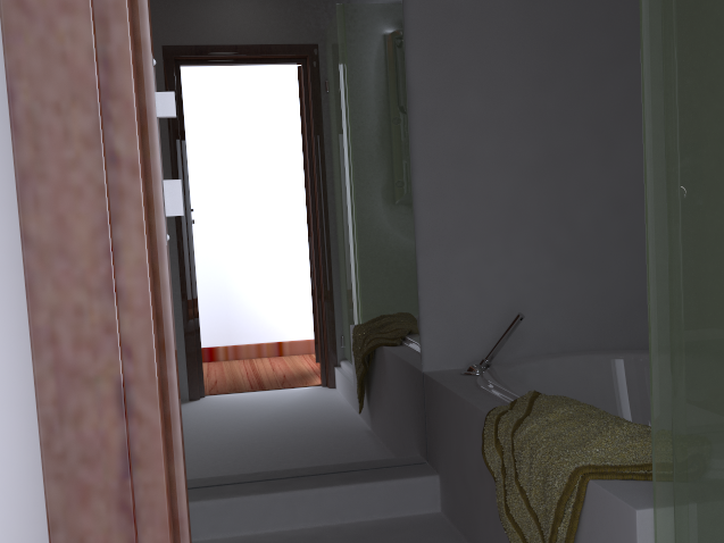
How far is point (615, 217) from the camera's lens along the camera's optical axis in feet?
11.8

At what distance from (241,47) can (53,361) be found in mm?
2771

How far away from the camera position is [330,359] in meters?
3.44

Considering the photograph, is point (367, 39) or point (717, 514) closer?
point (717, 514)

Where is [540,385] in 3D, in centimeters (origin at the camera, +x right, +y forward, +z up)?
(60, 337, -39)

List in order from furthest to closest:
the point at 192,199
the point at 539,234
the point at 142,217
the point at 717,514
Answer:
1. the point at 539,234
2. the point at 192,199
3. the point at 717,514
4. the point at 142,217

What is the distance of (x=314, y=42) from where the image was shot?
3.38 m

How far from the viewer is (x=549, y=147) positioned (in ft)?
11.6

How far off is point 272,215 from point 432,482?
40.9 inches

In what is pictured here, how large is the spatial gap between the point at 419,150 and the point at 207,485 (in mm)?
1342

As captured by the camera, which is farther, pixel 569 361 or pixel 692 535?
pixel 569 361

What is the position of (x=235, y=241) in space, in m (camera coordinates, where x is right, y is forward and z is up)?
(-0.41, 3.37, 0.10)

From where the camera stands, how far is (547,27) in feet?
11.6

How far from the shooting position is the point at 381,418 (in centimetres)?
347

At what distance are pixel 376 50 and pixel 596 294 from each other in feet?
3.80

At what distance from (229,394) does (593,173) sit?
150cm

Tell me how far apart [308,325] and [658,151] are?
1.88 metres

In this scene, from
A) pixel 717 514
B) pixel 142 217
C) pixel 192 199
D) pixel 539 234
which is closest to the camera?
pixel 142 217

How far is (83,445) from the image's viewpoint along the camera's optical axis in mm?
699

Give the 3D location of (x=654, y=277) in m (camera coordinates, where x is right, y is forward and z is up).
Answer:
(0.51, 1.73, -0.01)

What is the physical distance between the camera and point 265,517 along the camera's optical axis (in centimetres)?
326

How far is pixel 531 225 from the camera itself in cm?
355
